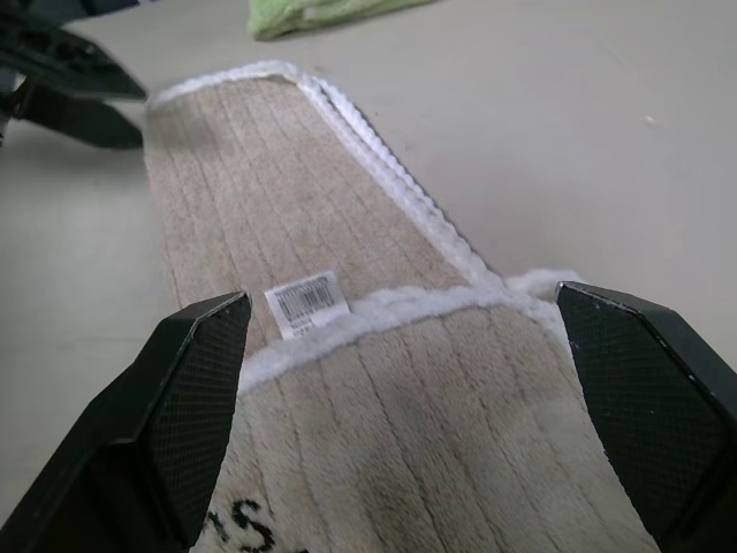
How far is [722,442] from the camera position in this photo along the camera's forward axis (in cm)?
5.7

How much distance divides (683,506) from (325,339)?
0.332 ft

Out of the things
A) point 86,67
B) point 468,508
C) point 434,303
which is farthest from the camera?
point 86,67

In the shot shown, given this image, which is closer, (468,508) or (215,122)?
(468,508)

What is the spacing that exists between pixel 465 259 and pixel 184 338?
0.390 ft

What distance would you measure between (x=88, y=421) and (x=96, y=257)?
176 millimetres

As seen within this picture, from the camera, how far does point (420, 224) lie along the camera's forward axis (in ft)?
0.613

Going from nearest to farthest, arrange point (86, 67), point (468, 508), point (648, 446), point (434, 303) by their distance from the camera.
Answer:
point (648, 446) → point (468, 508) → point (434, 303) → point (86, 67)

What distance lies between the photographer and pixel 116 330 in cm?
17.7

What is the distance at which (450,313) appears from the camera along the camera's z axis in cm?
14.9

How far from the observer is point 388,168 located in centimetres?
21.7

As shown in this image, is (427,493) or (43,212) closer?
(427,493)

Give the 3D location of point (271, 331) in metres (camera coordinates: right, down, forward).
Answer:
(-0.031, 0.019, 0.152)

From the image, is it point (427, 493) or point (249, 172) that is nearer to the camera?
point (427, 493)

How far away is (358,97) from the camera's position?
0.877ft

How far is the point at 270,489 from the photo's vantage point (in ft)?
0.391

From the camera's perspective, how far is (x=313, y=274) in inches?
6.68

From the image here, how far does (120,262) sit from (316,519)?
14.9cm

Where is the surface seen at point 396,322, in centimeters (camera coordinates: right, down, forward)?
(1.1, 1.5, 14.8)

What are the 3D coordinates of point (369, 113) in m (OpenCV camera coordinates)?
(0.003, -0.091, 0.253)

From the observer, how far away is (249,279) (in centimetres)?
17.4

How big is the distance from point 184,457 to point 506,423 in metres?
0.086

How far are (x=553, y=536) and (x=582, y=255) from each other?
98 mm
